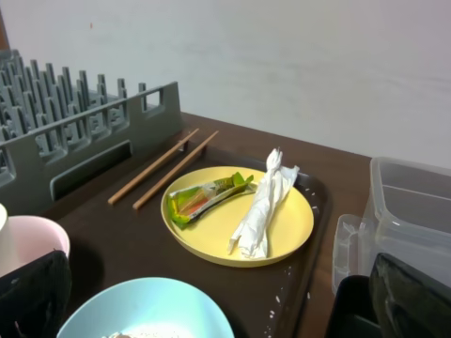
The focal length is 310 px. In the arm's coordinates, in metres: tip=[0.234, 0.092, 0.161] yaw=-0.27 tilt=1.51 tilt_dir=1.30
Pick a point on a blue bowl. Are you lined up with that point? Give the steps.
Blue bowl: pixel (145, 300)
Going straight down, the gripper lands: below the image
Error right in the image ~ -0.054 m
Error up in the image ~ 0.094 m
Image right, in the arm's axes = (cos(yaw), sin(yaw)) = (cos(-0.27), sin(-0.27)) = (0.964, -0.267)
Image up, in the arm's axes = (-sin(yaw), cos(yaw)) = (0.267, 0.964)
Move = error right * image right + error up * image up = -0.054 * (0.964, -0.267) + 0.094 * (0.267, 0.964) = (-0.027, 0.105) m
New position = tip + move = (0.234, 0.092) + (-0.027, 0.105) = (0.207, 0.197) m
Distance to move = sqrt((-0.027)**2 + 0.105**2) = 0.108 m
Lined up (within 0.02 m)? 0.108 >= 0.02, so no
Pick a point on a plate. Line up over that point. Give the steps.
Plate: pixel (203, 238)
Going straight down, the gripper lands: below the image
Error right in the image ~ -0.012 m
Error up in the image ~ 0.198 m
Image right, in the arm's axes = (cos(yaw), sin(yaw)) = (cos(-0.27), sin(-0.27)) = (0.964, -0.267)
Image up, in the arm's axes = (-sin(yaw), cos(yaw)) = (0.267, 0.964)
Move = error right * image right + error up * image up = -0.012 * (0.964, -0.267) + 0.198 * (0.267, 0.964) = (0.041, 0.194) m
New position = tip + move = (0.234, 0.092) + (0.041, 0.194) = (0.275, 0.286) m
Distance to move = sqrt(0.041**2 + 0.194**2) = 0.198 m
Lined up before the move (within 0.02 m)? 0.198 >= 0.02, so no
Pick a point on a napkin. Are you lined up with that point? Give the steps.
Napkin: pixel (278, 179)
Going straight down, the gripper lands: below the image
Error right in the image ~ 0.084 m
Error up in the image ~ 0.289 m
Image right, in the arm's axes = (cos(yaw), sin(yaw)) = (cos(-0.27), sin(-0.27)) = (0.964, -0.267)
Image up, in the arm's axes = (-sin(yaw), cos(yaw)) = (0.267, 0.964)
Move = error right * image right + error up * image up = 0.084 * (0.964, -0.267) + 0.289 * (0.267, 0.964) = (0.158, 0.256) m
New position = tip + move = (0.234, 0.092) + (0.158, 0.256) = (0.392, 0.348) m
Distance to move = sqrt(0.158**2 + 0.256**2) = 0.301 m
Lined up (within 0.02 m)? 0.301 >= 0.02, so no
